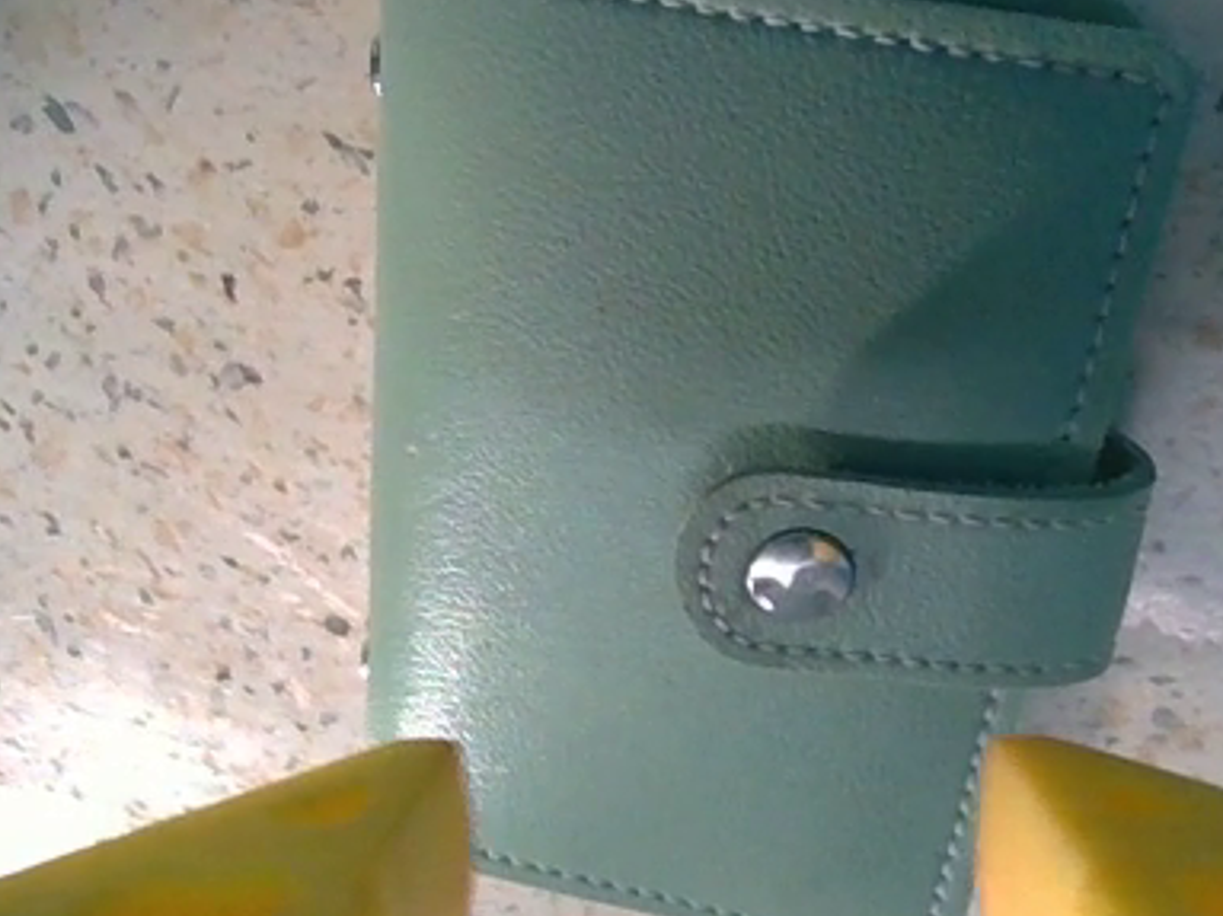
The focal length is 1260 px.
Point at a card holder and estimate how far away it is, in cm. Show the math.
Location: (732, 359)
Opposite edges: (374, 400), (1155, 483)
Size in pixels = √((1155 - 374)² + (483 - 400)²) = 785 px
True size ≈ 7.7 cm
Distance from the camera = focal length × true size / size in pixels = 1260 × 7.7 / 785 = 12.4 cm
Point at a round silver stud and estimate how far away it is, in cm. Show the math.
Location: (796, 576)
Opposite edges: (745, 574), (854, 574)
Size in pixels = 854 - 745 = 109 px
True size ≈ 1.0 cm
Distance from the camera = focal length × true size / size in pixels = 1260 × 1.0 / 109 = 11.6 cm
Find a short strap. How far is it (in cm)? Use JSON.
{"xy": [956, 566], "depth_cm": 11.6}
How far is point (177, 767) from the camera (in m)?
0.188
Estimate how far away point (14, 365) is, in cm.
16.9
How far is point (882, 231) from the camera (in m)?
0.110
